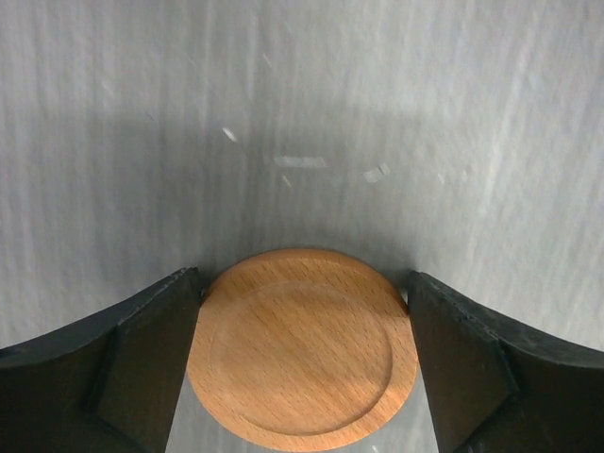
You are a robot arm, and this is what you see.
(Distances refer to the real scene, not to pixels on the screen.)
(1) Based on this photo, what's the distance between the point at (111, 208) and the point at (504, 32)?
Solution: That's roughly 5.5 inches.
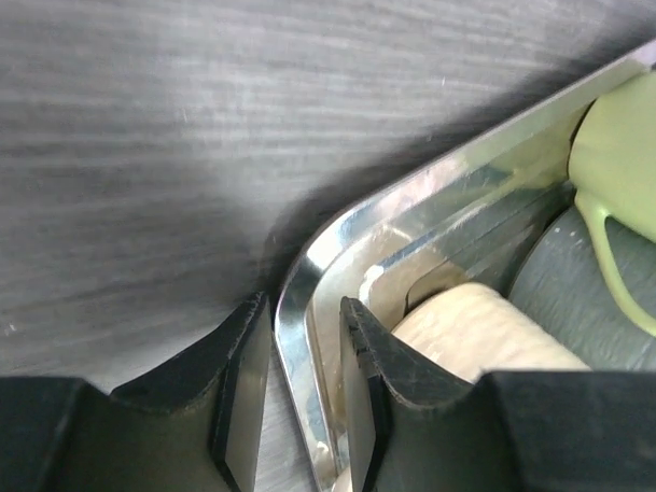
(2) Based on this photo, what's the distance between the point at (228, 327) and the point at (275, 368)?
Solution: That's roughly 2.7 inches.
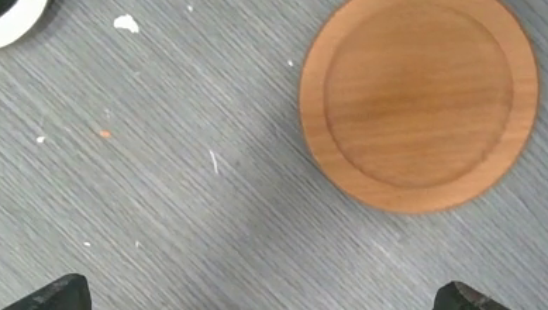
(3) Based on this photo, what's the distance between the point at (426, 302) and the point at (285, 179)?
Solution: That's roughly 3.1 inches.
